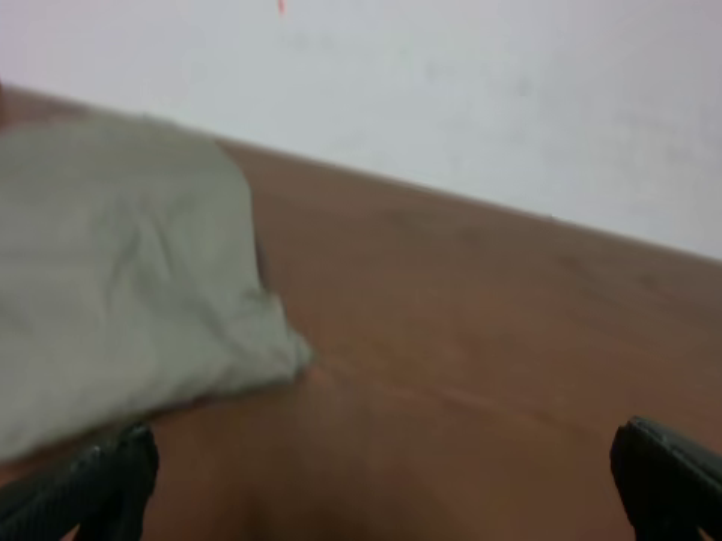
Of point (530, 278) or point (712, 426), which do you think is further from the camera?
point (530, 278)

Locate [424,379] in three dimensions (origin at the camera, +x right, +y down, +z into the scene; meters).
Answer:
(0.045, 0.076, 0.340)

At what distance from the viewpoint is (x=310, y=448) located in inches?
10.99

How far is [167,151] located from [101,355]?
0.169 meters

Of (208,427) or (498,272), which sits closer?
(208,427)

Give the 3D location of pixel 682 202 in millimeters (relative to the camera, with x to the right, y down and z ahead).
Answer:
(389, -83, 568)

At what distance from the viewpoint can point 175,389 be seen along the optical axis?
0.268m

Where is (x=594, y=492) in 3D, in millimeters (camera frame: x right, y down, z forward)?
(141, 134, 286)

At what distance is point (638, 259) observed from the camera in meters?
0.561

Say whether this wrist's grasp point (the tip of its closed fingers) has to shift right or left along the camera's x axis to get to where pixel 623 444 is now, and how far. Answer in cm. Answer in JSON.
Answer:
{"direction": "right", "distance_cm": 4.6}

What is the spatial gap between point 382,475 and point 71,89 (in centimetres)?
62.3

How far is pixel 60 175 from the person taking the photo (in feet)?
1.012

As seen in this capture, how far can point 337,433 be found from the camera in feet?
0.951

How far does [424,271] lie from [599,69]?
0.299 m

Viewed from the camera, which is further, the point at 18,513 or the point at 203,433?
the point at 203,433

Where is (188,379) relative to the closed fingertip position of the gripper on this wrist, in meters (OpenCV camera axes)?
(-0.098, 0.026, 0.176)

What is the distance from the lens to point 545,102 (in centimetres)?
53.8

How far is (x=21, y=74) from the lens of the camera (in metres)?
0.633

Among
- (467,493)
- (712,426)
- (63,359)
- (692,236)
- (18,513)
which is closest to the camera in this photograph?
(18,513)

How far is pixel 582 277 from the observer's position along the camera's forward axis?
0.499 metres

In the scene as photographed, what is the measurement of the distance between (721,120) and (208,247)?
0.554 meters

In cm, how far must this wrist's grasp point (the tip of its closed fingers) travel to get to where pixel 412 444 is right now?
21.1

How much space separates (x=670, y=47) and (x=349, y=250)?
39.7cm

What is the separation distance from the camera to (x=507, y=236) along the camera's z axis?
54.3 cm

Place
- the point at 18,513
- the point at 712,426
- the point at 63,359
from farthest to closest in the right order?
the point at 712,426 > the point at 63,359 > the point at 18,513

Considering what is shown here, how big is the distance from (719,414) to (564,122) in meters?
0.339

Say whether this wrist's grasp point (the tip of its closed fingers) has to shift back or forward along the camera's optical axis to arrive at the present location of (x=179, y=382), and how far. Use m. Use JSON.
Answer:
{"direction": "forward", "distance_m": 0.173}
